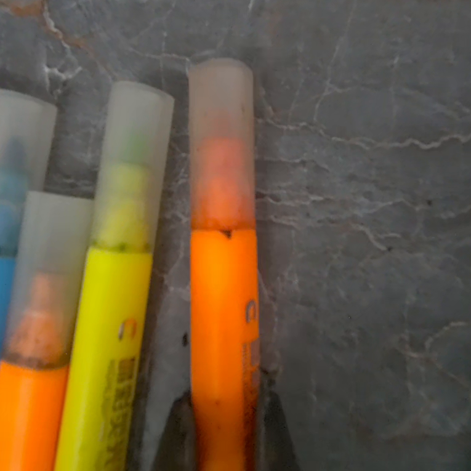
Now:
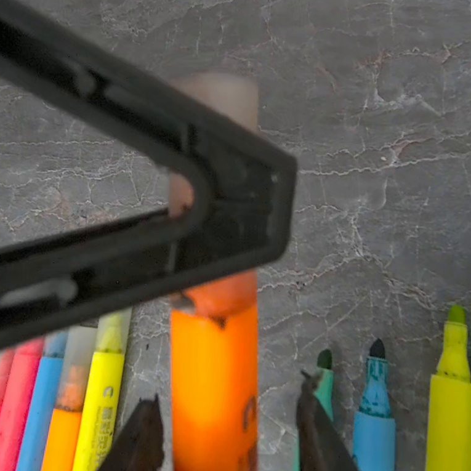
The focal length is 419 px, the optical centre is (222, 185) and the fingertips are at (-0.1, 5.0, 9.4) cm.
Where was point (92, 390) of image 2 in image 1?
[90, 325]
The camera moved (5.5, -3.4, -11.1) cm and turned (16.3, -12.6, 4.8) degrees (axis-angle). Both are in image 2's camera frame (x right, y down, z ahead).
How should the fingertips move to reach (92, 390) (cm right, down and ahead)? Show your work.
Same point in image 1: (90, 325)
Lens distortion: small
With the camera's turn undone = (90, 325) rotated by (-16.3, 12.6, -4.8) degrees = (193, 474)
Parallax in x = 193 - 92 = 101 px
Pixels from centre = 193 - 222 = -29 px
Depth = (focal length * move right - pixels from centre * move ahead) / parallax = (419 * 5.5 - (-29) * (-11.1)) / 101 = (2304.5 - 321.9) / 101 = 1982.6 / 101 = 19.6 cm
Right of the camera: about -6.1 cm
Down from the camera: about 9.0 cm
Offset = (right, down, depth) - fingertips = (-6.1, 9.0, 19.6) - (-0.1, 5.0, 9.4) = (-6.0, 4.0, 10.2) cm
Between the fingers? no
